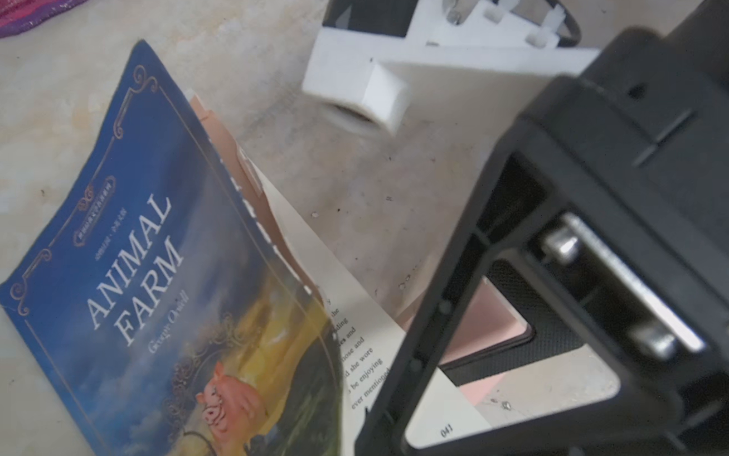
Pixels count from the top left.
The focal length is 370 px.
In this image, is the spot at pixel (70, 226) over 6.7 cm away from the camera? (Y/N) Y
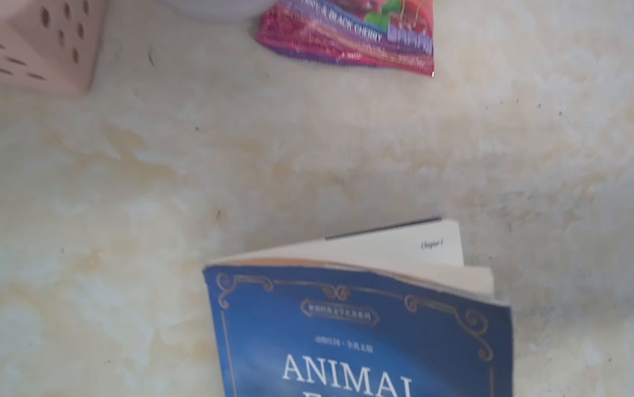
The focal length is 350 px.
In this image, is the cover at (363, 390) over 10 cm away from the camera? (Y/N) Y
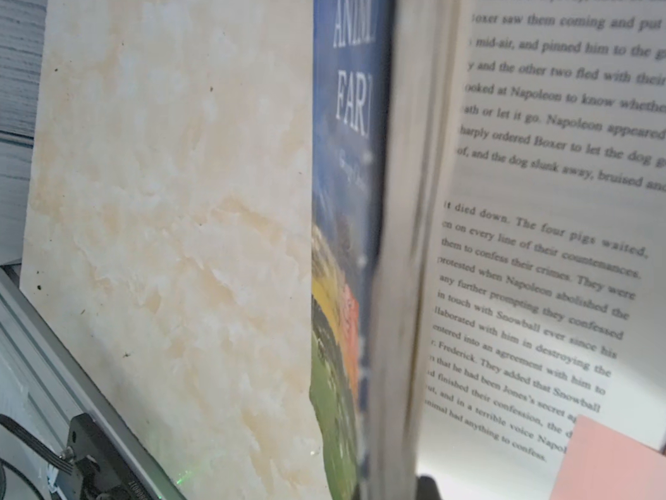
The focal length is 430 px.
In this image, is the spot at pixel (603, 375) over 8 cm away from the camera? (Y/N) Y
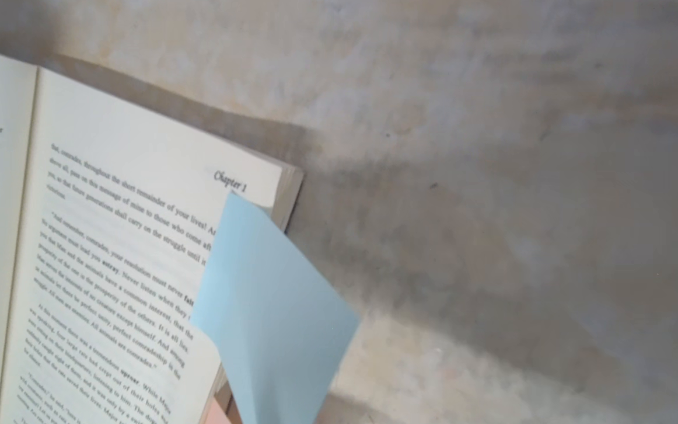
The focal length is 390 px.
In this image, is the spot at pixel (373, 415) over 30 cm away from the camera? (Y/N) N
